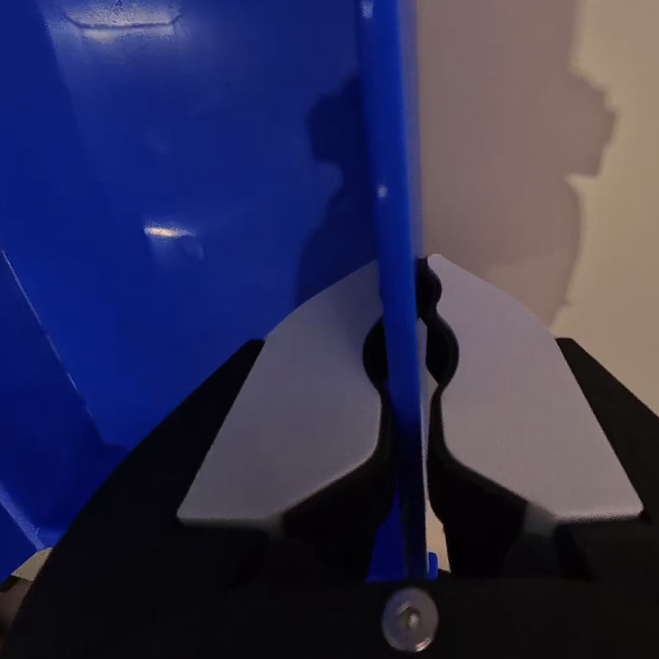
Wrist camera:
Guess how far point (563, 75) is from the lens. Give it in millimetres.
It's about 124 millimetres away.

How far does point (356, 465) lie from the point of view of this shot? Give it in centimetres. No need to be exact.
Roughly 7 centimetres.

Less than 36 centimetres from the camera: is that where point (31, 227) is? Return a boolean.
True

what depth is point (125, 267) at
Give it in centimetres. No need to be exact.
Around 22 centimetres.

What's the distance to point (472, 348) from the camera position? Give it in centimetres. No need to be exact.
That's 9 centimetres.

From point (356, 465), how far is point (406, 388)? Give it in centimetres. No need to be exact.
Best guess: 2 centimetres.

